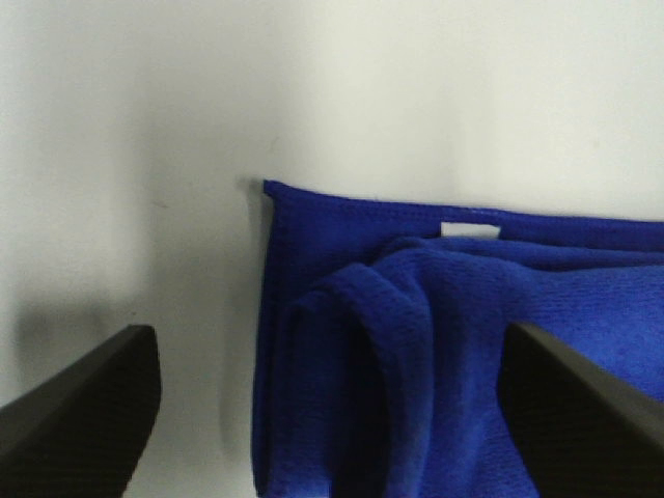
Question: Should the TCP slide left or right to align with the towel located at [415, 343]?
Answer: Right for the towel.

Question: How far across, left or right, is the small white tag from the jaws?
Answer: 2.0 inches right or so.

Question: How far does the arm still need to advance before the fingertips are even with the small white tag?
Answer: Around 2.5 inches to go.

Question: In the wrist camera's image, what's the vertical gap between the small white tag and the gripper's pointing direction?
Answer: A correction of 0.3 inches up.

